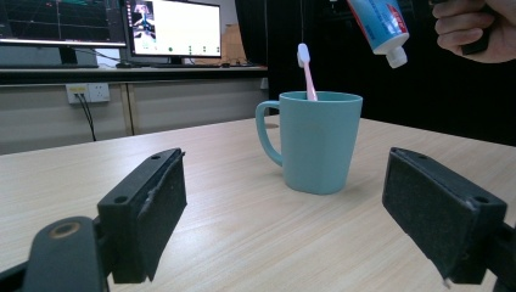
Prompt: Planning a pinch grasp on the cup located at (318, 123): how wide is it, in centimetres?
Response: That'd be about 10.8 centimetres.

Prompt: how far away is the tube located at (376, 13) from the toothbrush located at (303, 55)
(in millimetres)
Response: About 92 millimetres apart.

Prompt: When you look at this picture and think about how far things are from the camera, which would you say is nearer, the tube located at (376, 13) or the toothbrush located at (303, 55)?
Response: The tube, I think.

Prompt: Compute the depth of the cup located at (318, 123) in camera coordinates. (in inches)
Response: Estimated at 9.9 inches.

